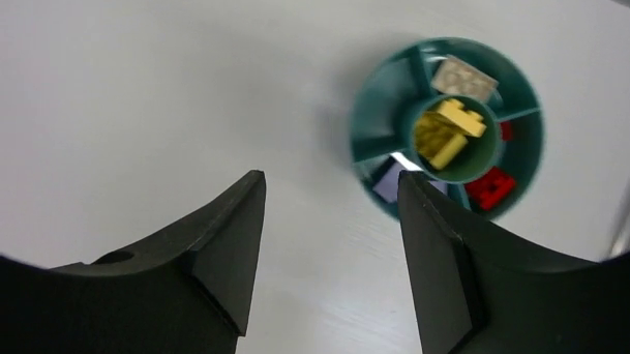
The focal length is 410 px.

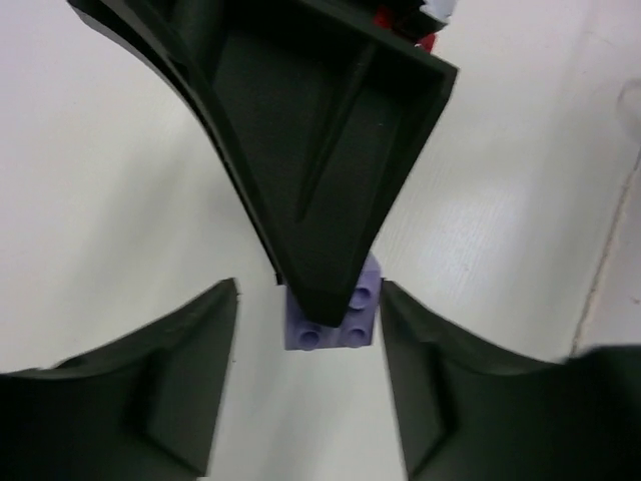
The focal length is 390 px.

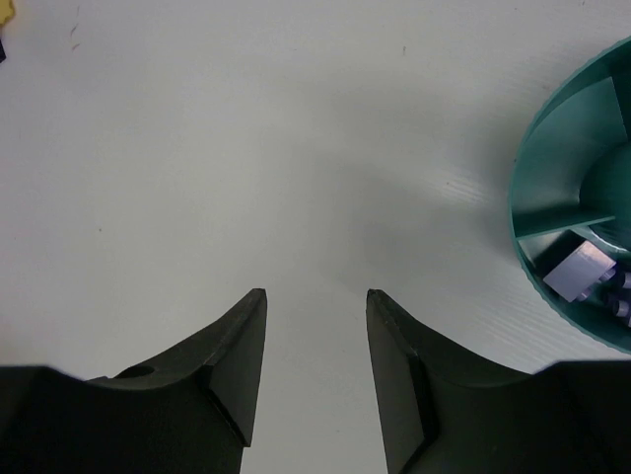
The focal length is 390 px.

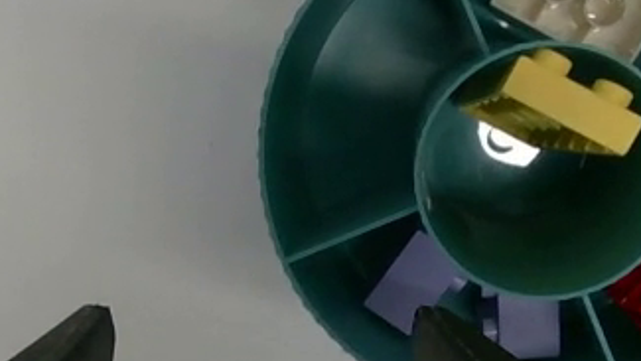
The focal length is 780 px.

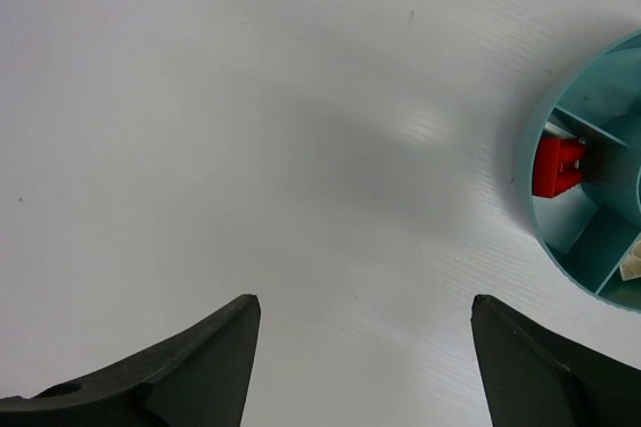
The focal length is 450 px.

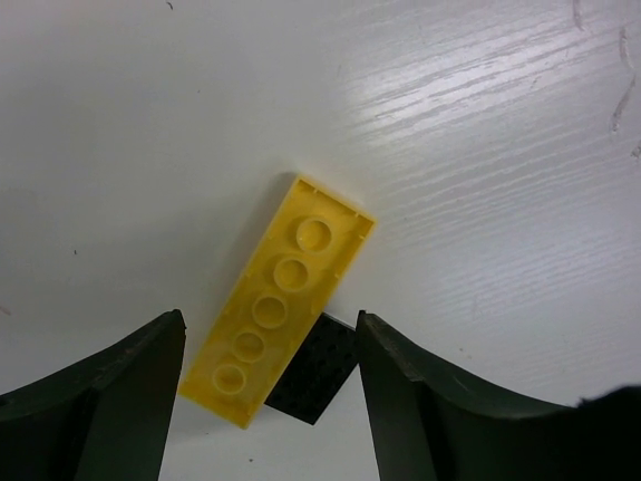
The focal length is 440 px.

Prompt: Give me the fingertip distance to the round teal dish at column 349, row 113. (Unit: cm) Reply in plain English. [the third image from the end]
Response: The gap is 14.9 cm.

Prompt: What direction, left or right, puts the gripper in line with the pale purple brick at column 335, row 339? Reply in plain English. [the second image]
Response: Confirmed: right.

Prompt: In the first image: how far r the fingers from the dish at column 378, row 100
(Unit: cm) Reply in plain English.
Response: 23.3 cm in a straight line.

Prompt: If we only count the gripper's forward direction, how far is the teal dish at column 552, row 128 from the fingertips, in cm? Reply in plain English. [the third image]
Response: About 12.4 cm.

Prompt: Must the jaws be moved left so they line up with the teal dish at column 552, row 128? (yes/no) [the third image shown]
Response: no

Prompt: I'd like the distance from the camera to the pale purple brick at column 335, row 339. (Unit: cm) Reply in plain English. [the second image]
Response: 13.0 cm.

